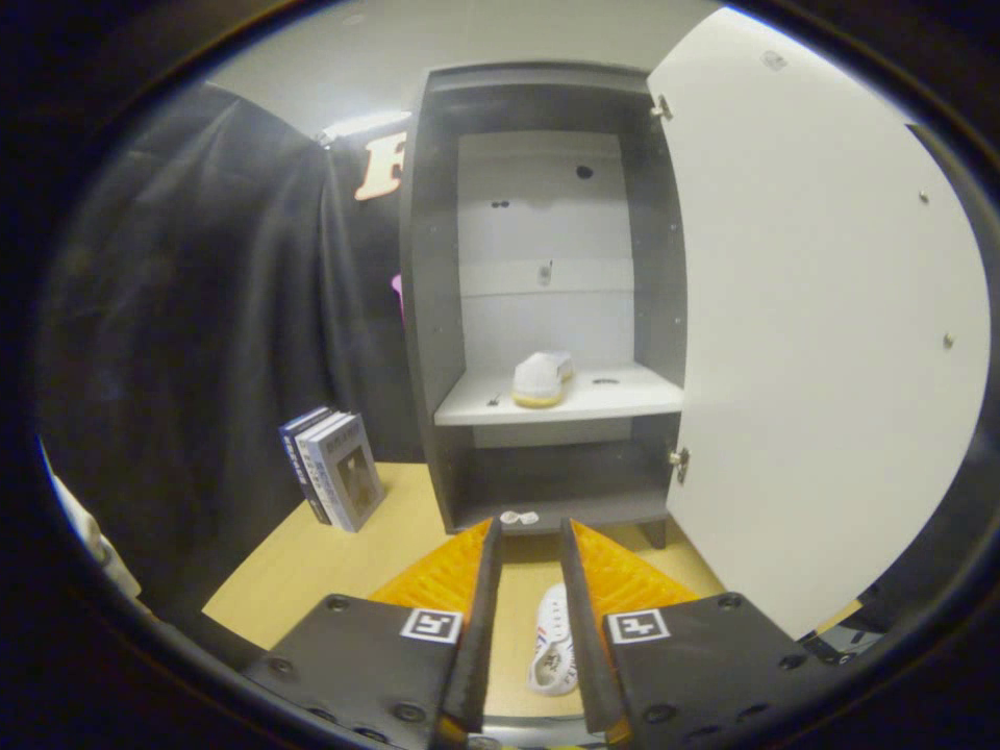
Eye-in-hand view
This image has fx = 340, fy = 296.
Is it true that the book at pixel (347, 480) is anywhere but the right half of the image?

yes

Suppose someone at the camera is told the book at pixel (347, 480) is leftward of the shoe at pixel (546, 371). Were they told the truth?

yes

